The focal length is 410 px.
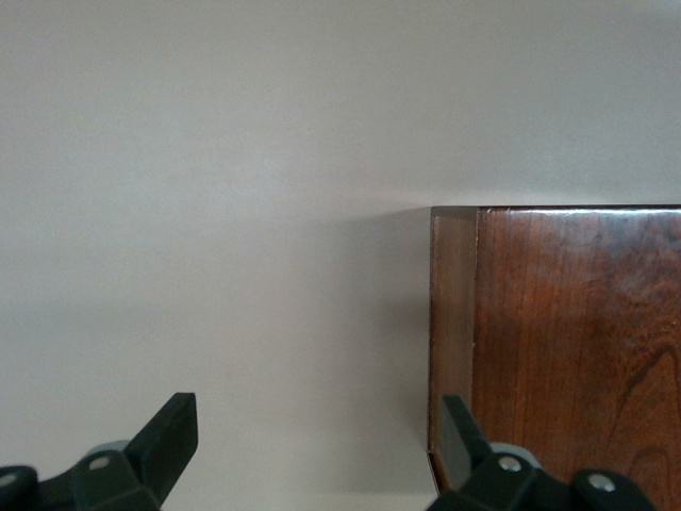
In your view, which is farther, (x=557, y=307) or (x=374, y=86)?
(x=374, y=86)

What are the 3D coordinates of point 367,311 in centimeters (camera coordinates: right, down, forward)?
(3.2, 6.9, 55.7)

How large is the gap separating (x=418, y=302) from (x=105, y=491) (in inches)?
19.08

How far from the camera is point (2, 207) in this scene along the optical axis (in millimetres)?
558

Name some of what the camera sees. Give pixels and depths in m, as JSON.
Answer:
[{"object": "box", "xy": [575, 341], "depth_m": 0.337}]

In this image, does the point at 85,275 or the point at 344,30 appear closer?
the point at 344,30

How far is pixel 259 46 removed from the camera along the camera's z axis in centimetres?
52.2

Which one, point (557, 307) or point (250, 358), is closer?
point (557, 307)

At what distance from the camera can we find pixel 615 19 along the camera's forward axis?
1.649 feet

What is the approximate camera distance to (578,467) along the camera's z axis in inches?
13.79

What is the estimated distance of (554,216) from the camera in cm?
32.6

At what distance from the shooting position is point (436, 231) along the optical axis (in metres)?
0.514

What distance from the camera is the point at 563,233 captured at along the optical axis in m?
0.327

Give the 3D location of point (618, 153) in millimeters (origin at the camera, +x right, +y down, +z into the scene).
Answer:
(349, -135, 519)

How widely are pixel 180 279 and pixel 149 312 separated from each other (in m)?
0.065

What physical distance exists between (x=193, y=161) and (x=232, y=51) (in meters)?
0.149

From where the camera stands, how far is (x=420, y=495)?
58.4 cm

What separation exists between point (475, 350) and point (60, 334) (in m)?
0.562
